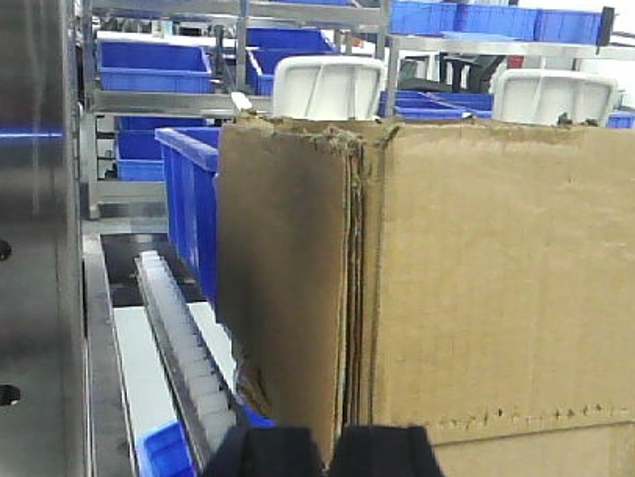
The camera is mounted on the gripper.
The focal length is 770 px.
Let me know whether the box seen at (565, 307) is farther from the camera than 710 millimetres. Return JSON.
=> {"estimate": false}
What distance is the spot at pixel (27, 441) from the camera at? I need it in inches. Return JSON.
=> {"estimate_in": 10.1}
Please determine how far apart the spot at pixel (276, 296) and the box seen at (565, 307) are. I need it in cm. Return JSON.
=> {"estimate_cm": 14.5}
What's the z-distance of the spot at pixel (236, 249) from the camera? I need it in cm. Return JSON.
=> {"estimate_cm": 50.1}
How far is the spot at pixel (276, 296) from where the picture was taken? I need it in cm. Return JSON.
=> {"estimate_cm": 40.7}
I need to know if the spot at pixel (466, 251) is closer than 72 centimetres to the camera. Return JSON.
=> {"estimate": true}
